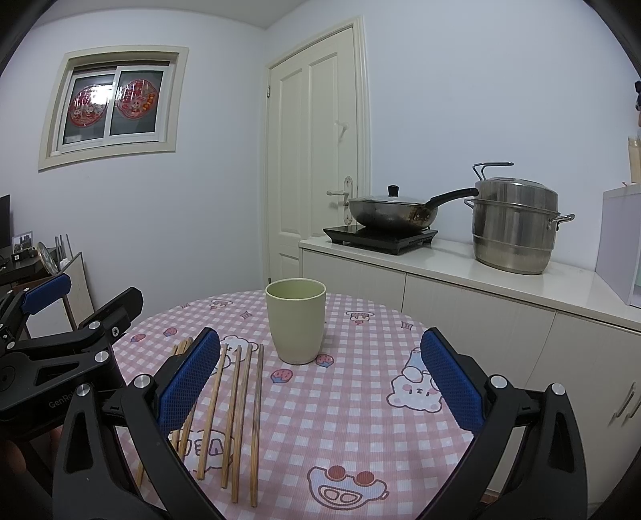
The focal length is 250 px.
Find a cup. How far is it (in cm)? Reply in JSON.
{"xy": [295, 300], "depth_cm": 28.0}
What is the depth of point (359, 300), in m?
0.524
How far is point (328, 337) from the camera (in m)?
0.386
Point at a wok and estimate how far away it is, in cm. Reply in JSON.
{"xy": [392, 212], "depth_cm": 70.4}
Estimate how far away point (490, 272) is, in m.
0.500
